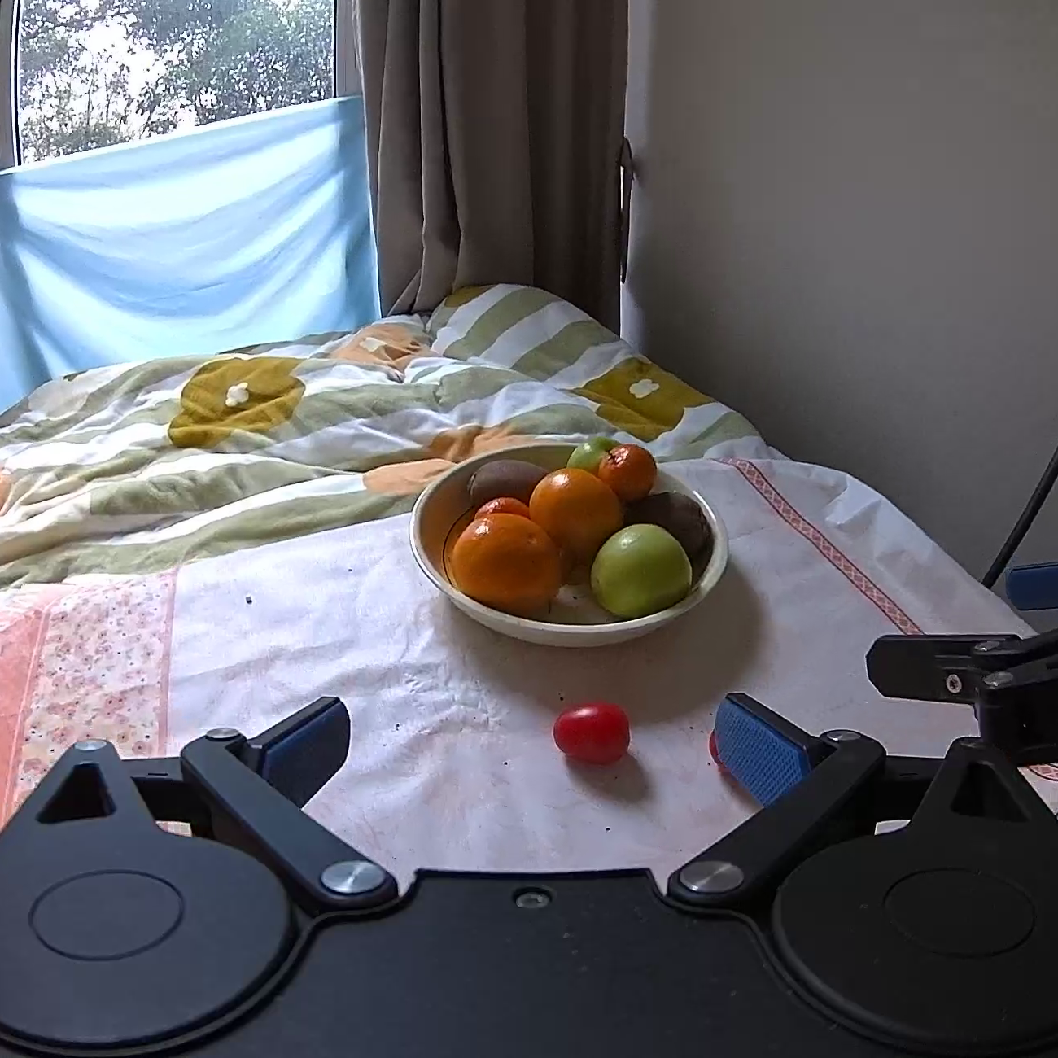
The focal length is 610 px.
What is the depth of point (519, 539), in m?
0.329
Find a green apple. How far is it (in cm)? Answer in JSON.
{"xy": [644, 567], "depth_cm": 32.5}
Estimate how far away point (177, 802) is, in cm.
8.2
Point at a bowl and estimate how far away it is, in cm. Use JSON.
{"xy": [571, 630], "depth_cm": 30.5}
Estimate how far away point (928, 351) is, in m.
0.740
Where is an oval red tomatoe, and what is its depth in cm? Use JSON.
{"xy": [589, 732], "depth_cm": 27.4}
